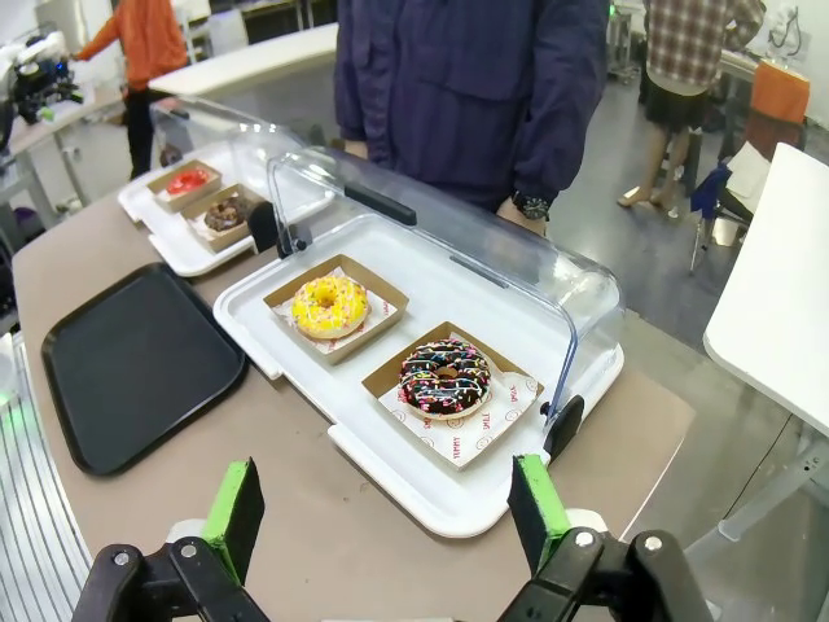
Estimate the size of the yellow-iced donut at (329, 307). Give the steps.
Physical size ≈ 9.3 cm
Opposite edges: (291, 310), (366, 304)
Size in pixels = √((366 - 291)² + (310 - 304)²) = 75 px
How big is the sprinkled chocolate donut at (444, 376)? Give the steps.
Physical size ≈ 9.1 cm
Opposite edges: (400, 379), (490, 379)
Size in pixels = 490 - 400 = 90 px
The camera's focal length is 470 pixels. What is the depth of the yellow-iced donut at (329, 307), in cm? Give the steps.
Distance from the camera = focal length × physical size / size in pixels = 470 × 9.3 / 75 = 58.3 cm
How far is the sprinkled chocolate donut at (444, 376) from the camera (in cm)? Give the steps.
Distance from the camera = focal length × physical size / size in pixels = 470 × 9.1 / 90 = 47.5 cm
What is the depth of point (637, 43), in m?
3.58
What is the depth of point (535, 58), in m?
0.61
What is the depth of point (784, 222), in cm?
74.2
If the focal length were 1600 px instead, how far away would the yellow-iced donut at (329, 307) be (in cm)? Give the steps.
Distance from the camera = focal length × physical size / size in pixels = 1600 × 9.3 / 75 = 198.4 cm
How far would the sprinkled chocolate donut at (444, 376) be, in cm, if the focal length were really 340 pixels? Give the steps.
Distance from the camera = focal length × physical size / size in pixels = 340 × 9.1 / 90 = 34.4 cm
